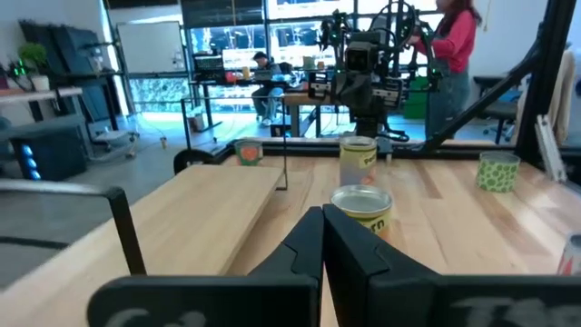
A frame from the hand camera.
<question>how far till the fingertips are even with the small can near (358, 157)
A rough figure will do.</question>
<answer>39 cm</answer>
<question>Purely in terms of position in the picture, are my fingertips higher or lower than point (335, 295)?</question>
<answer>higher</answer>
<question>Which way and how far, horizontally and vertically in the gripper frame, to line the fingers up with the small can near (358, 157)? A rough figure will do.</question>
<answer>right by 10 cm; down by 11 cm</answer>
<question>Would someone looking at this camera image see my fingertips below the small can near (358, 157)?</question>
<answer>yes</answer>
